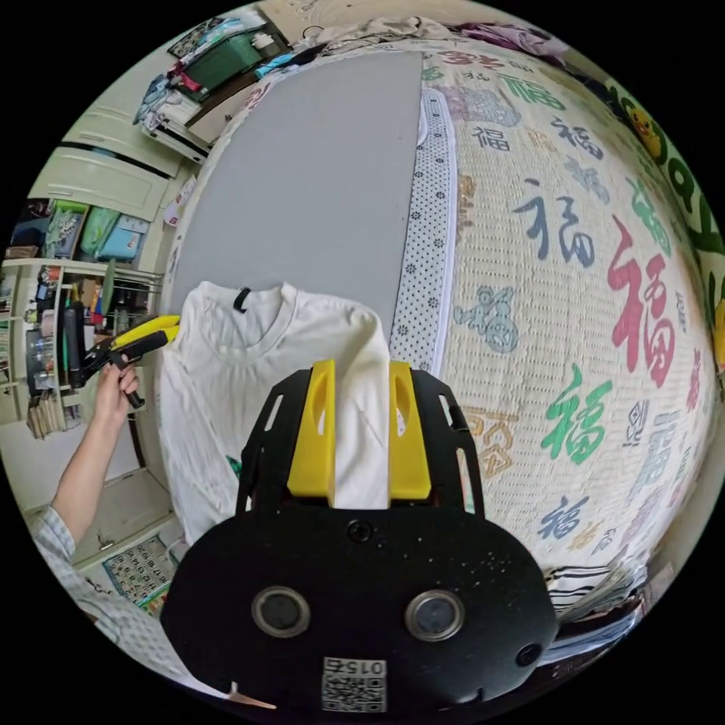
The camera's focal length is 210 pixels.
* **the grey sheet at (x=302, y=181) distance from viewpoint:** 8.6 inches
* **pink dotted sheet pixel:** Can't see any pink dotted sheet
* **distance camera to point (x=313, y=308):** 8.4 inches
